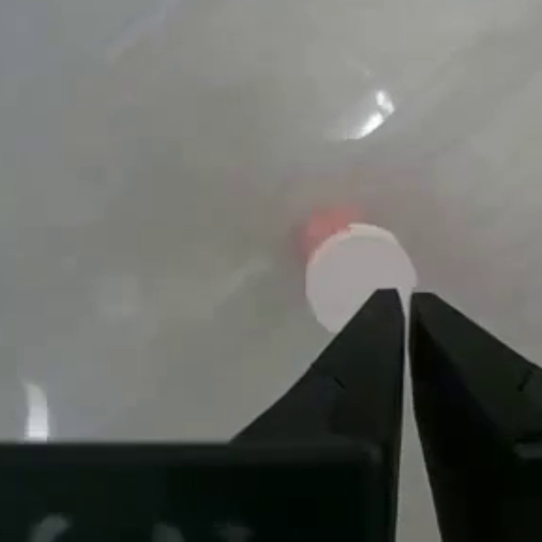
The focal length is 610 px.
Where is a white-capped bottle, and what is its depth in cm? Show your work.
Position in the image: (357, 272)
Edges: (305, 279), (405, 253)
Size in pixels = sqrt((405 - 305)**2 + (279 - 253)**2) = 103 px
Physical size ~ 2.6 cm
Distance from the camera = focal length * physical size / size in pixels = 610 * 2.6 / 103 = 15.4 cm
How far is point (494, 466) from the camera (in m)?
0.06
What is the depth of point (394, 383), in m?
0.07
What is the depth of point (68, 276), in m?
0.20
